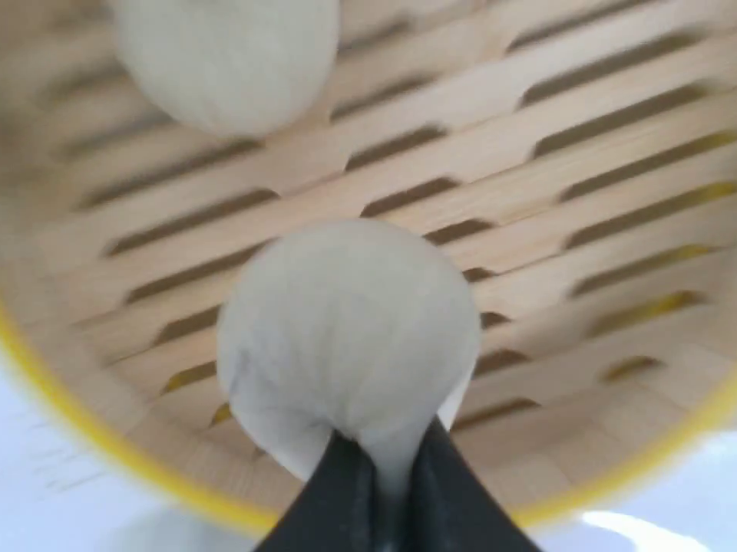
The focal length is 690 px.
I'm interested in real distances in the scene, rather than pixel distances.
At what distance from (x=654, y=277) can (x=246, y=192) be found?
12.6 cm

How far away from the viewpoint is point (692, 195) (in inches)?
8.26

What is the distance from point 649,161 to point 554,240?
0.036m

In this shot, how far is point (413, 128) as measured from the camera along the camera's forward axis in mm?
204

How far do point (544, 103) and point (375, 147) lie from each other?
0.167ft

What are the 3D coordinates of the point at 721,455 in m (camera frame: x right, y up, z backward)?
(0.122, -0.062, -0.243)

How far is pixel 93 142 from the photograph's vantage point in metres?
0.200

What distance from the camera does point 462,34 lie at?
200mm

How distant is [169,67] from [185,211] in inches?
1.60

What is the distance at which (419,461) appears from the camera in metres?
0.098

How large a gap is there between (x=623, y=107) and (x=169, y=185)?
135mm

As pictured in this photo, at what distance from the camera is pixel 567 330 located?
0.704 ft

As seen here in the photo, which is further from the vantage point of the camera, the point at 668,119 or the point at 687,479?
the point at 687,479

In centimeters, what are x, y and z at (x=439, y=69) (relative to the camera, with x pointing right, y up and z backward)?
(2.0, 6.0, -20.2)

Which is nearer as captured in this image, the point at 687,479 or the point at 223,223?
the point at 223,223

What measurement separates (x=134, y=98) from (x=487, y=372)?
0.436ft

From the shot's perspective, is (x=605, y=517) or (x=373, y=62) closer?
(x=373, y=62)

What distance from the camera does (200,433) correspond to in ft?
0.694

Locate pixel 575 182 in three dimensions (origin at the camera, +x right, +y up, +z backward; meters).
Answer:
(0.062, 0.028, -0.209)

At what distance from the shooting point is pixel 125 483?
0.251 m

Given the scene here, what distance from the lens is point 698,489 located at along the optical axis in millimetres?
247
